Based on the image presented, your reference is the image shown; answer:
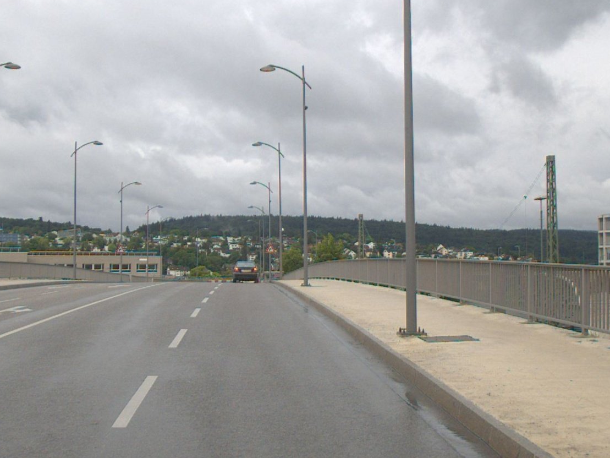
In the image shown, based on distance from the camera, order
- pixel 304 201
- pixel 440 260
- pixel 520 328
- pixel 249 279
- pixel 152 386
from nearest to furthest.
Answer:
pixel 152 386 < pixel 520 328 < pixel 440 260 < pixel 304 201 < pixel 249 279

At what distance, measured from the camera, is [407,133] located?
1385 centimetres

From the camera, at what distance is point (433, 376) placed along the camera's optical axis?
30.4 feet

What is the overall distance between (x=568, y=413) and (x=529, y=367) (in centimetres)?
230

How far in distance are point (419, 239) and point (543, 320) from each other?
2444 mm

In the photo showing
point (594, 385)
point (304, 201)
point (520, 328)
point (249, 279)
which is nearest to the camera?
point (594, 385)

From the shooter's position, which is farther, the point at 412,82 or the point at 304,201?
the point at 304,201

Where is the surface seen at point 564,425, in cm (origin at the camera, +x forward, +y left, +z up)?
(567, -163, -118)

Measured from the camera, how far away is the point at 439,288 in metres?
22.8

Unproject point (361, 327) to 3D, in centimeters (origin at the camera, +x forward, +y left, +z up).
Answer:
(1504, -94, -159)

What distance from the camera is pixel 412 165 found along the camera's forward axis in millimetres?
13936

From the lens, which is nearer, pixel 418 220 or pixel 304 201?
pixel 418 220

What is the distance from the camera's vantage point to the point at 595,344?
10.4m

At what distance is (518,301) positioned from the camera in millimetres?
16397

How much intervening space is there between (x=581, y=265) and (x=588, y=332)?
1587 mm

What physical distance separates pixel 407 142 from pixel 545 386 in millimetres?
7056

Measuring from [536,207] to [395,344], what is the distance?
52.5 metres

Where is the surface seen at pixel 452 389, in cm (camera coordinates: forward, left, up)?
(820, -135, -140)

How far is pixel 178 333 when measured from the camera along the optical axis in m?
14.4

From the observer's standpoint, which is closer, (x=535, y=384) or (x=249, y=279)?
(x=535, y=384)

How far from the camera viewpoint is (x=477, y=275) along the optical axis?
19311 millimetres

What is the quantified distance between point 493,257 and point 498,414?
11.4m

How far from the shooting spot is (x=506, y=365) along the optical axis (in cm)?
862
